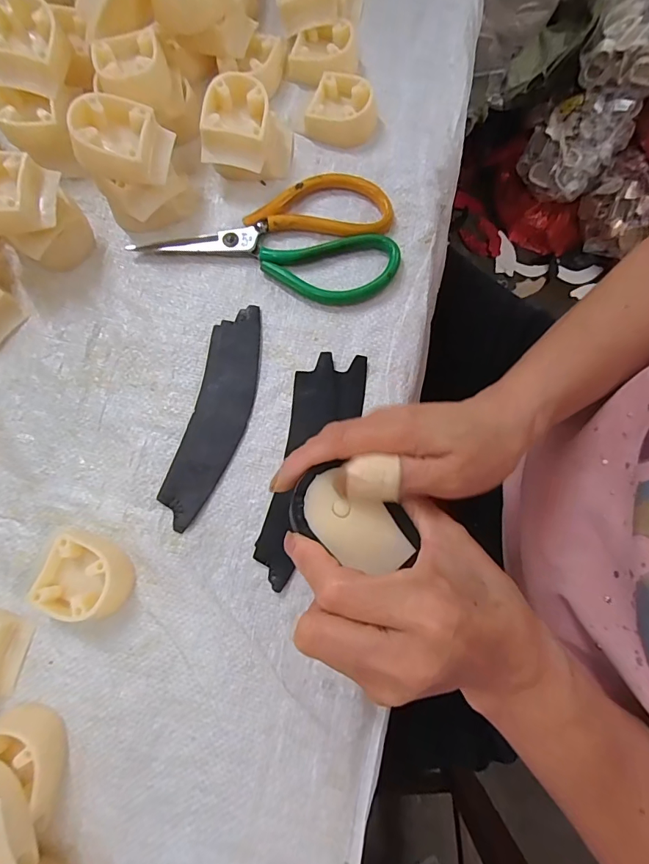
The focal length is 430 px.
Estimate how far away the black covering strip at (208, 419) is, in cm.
29.7
